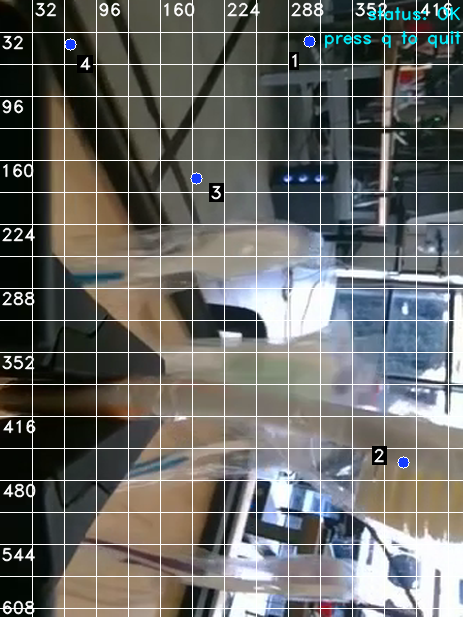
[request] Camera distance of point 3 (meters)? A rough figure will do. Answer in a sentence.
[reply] That's 2.4 m.
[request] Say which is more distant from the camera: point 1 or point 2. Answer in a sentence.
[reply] The farther one is point 1.
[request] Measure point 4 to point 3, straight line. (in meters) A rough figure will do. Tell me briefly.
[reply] Somewhere around 2.2 m.
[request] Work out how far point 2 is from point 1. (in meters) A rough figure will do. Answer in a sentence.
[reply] I get 4.0 m.
